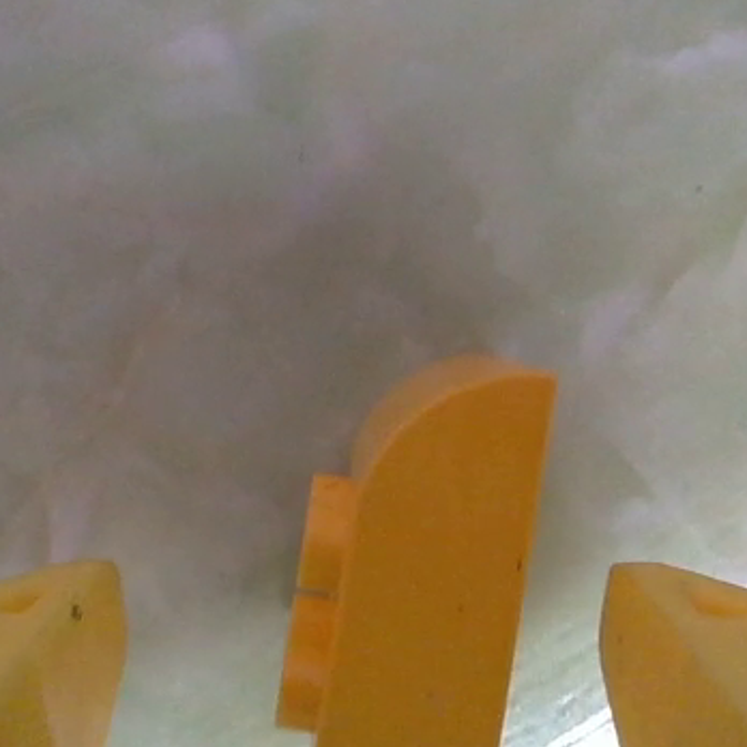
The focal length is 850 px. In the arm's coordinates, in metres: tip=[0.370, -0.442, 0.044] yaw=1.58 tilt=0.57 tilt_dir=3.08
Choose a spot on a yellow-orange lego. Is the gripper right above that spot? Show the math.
Yellow-orange lego: pixel (441, 567)
Spot straight below the gripper: (361, 550)
Gap right in the image ≈ 0.008 m
Gap up in the image ≈ 0.000 m
Image right, in the arm's axes = (cos(yaw), sin(yaw)) = (cos(1.58), sin(1.58)) = (-0.009, 1.000)
Image up, in the arm's axes = (-sin(yaw), cos(yaw)) = (-1.000, -0.009)
Move = gap right * image right + gap up * image up = 0.008 * (-0.009, 1.000) + 0.000 * (-1.000, -0.009) = (0.000, 0.008) m
Target = tip + move = (0.370, -0.442) + (0.000, 0.008) = (0.370, -0.434) m
Length of the move = sqrt(0.000^2 + 0.008^2) = 0.008 m
Lined up (within 0.02 m)? 0.008 < 0.02, so yes
